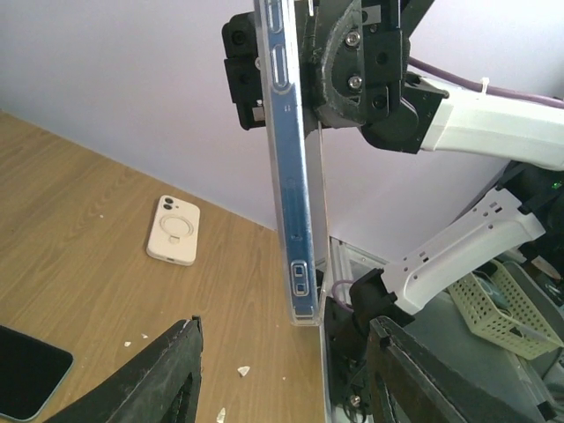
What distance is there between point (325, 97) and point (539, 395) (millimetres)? It comes to 899 millimetres.
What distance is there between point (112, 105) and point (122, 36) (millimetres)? It comes to 131 millimetres.
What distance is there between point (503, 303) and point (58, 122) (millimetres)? It comes to 1131 millimetres.
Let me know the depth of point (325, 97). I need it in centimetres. Somewhere near 13.3 centimetres.
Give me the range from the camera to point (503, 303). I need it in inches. Close to 35.2 inches.
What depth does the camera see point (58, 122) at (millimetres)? Roughly 692 millimetres.
